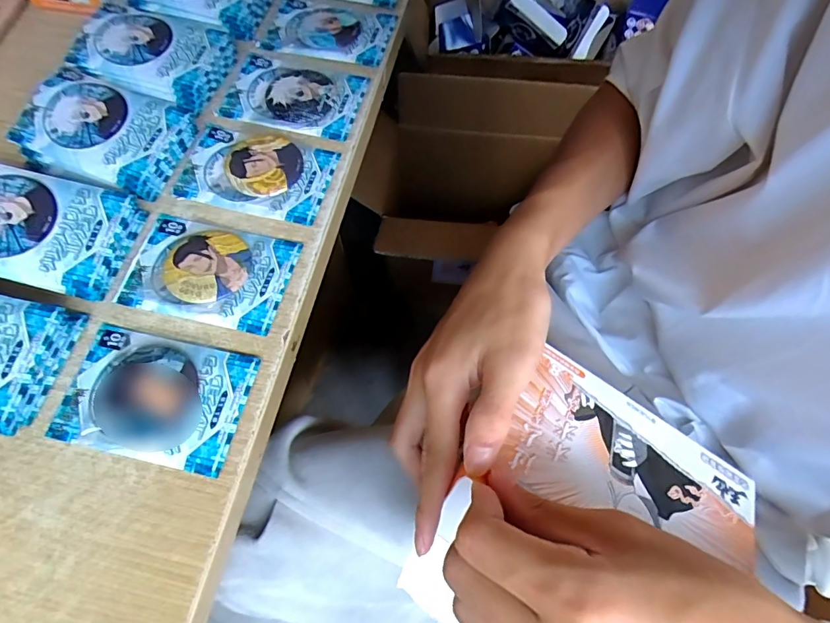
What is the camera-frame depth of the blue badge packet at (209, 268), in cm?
29.5
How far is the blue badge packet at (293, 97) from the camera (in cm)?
36.0
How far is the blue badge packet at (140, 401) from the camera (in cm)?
26.4
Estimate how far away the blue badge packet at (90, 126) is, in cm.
32.1
